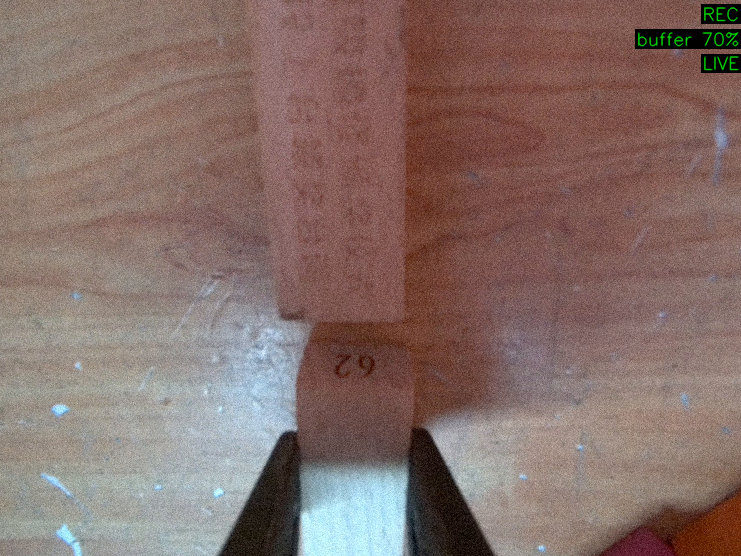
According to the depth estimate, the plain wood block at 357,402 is 8 cm from the camera.
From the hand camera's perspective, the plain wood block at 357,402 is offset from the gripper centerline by 2 cm up.
